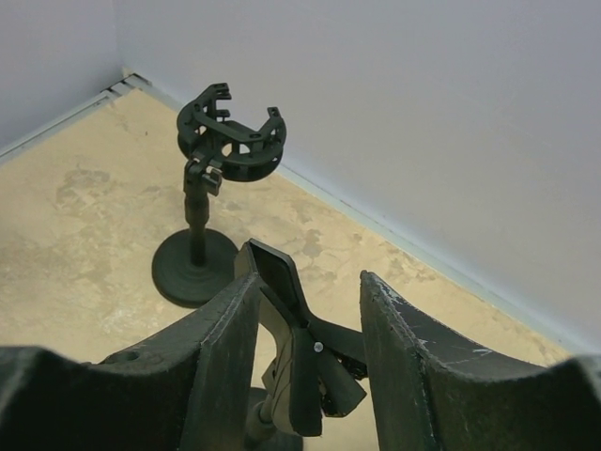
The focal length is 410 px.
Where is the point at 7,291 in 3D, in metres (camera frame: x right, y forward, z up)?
(-0.325, 0.457, -0.074)

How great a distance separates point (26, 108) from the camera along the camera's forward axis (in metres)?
0.605

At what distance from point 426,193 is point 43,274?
19.17 inches

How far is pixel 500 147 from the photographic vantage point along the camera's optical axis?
1.503ft

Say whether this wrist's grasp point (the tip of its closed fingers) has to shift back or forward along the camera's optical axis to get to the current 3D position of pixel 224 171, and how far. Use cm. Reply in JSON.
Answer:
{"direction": "forward", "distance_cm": 23.6}

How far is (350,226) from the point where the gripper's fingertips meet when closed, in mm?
463

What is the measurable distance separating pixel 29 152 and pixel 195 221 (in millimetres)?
320

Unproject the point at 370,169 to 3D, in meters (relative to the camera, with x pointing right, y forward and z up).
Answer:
(0.100, 0.581, 0.079)

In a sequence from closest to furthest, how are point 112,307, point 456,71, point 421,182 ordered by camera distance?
point 456,71 < point 112,307 < point 421,182

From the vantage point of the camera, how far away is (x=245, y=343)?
0.107 meters

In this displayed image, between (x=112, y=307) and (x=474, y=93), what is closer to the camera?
(x=474, y=93)

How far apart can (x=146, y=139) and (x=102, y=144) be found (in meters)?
0.060

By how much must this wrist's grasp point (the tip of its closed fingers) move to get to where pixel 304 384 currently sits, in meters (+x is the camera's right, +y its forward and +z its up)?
(-0.001, 0.006, -0.032)

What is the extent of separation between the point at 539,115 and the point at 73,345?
548 millimetres

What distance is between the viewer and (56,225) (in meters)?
0.514

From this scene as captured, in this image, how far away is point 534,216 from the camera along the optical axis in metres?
0.488

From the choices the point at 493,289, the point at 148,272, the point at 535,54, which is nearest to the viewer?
the point at 535,54

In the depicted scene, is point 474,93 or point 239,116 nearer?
point 474,93

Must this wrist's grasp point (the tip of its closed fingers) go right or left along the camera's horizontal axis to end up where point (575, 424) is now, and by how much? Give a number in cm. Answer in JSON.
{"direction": "right", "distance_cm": 2.0}

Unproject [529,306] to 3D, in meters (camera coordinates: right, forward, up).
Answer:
(0.330, 0.574, -0.117)

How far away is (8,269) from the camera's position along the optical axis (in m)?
0.471

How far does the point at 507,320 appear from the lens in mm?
562

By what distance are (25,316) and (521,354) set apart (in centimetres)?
60.8

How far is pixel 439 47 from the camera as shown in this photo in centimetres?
42.7

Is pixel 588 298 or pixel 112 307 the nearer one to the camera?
pixel 112 307

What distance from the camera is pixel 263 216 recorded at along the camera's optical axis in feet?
1.914

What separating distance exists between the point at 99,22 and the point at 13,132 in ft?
0.688
